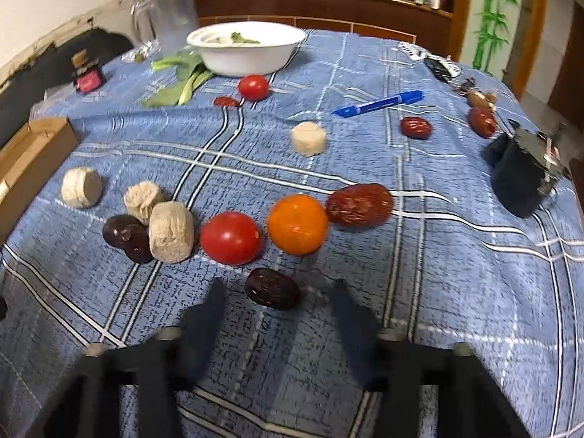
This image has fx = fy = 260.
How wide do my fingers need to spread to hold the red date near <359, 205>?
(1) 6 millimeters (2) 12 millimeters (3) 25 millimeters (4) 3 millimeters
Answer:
3
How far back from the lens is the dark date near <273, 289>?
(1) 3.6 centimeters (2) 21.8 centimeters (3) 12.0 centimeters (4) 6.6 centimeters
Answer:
3
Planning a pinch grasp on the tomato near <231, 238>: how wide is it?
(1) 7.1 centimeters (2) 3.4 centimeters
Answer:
2
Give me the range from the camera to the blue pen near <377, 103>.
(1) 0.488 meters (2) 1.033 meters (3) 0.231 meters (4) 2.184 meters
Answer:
3
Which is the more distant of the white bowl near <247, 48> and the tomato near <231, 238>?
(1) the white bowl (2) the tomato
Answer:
1
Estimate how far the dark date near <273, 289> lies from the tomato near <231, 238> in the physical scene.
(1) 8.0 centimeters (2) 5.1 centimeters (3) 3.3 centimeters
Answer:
3
